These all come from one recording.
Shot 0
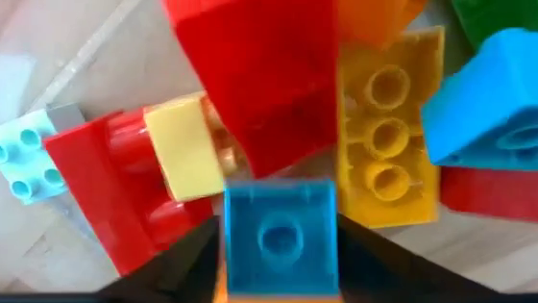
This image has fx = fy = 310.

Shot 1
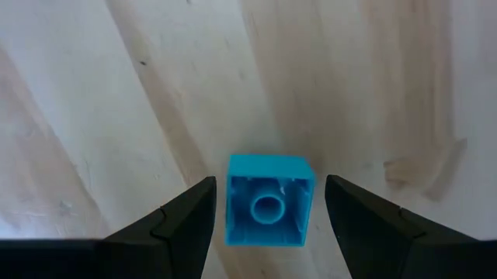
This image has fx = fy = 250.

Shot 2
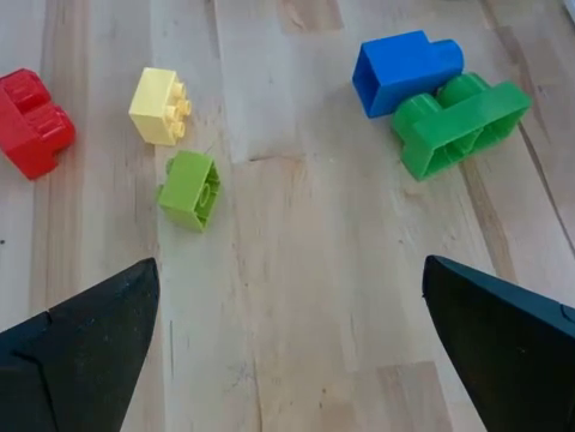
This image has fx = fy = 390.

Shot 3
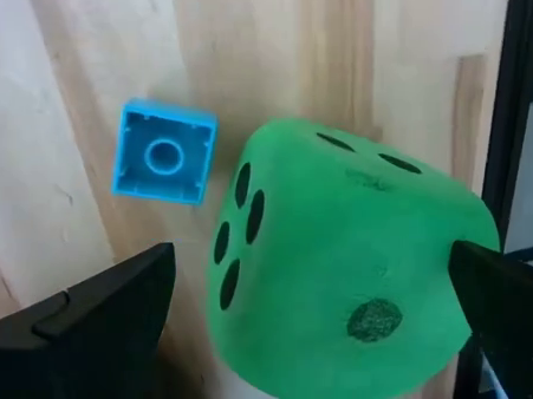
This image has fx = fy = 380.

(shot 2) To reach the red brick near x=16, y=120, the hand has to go left.
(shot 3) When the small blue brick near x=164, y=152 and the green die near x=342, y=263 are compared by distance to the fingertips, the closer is the green die.
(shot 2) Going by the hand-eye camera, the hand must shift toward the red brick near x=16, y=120 up.
